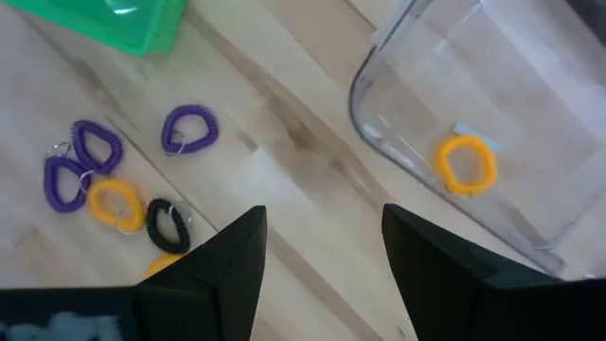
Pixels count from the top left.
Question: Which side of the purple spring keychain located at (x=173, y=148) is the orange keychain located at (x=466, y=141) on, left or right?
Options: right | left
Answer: right

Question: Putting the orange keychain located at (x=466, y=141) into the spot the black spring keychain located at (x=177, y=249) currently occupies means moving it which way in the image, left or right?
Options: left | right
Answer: left

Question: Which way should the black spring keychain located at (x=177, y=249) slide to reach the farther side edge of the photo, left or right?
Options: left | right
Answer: right

